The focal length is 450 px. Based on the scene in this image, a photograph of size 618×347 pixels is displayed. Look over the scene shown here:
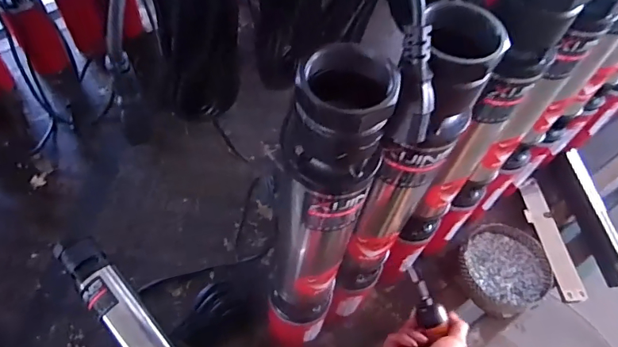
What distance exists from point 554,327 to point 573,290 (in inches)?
38.33

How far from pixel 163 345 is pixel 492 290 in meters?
0.512

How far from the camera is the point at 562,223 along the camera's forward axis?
85.7cm

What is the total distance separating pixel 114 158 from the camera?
0.819m

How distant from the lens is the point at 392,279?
2.428ft

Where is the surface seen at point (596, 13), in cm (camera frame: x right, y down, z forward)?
(24.1, -13.5, 40.4)

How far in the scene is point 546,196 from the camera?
2.877ft

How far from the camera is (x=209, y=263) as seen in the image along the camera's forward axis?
735mm

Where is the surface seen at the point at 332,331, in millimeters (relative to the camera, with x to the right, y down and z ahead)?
(34, 241, 677)

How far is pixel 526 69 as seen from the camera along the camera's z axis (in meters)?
0.365

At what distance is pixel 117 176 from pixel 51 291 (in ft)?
0.739

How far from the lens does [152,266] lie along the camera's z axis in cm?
72.2

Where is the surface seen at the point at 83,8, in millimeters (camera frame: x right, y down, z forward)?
(-449, -329, 877)

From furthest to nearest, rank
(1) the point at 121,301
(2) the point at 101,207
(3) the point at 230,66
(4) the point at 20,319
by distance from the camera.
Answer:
1. (2) the point at 101,207
2. (4) the point at 20,319
3. (1) the point at 121,301
4. (3) the point at 230,66

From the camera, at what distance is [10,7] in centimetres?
75.9

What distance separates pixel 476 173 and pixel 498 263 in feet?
0.820

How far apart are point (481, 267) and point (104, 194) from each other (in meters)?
0.655

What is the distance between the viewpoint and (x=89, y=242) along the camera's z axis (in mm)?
626

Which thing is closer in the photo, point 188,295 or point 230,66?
point 230,66

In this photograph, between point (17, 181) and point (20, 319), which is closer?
point (20, 319)

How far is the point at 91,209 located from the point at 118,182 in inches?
2.69

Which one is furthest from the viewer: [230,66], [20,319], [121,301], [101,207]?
[101,207]
